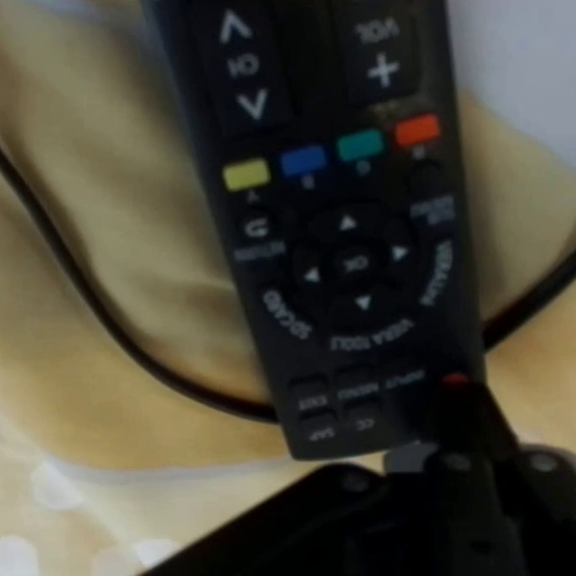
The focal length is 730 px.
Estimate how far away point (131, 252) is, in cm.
15.0
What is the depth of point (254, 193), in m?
0.135
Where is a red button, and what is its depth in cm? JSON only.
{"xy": [418, 129], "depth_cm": 13.2}
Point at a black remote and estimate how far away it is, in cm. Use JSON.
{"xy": [311, 69], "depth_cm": 12.4}
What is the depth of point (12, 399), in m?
0.163
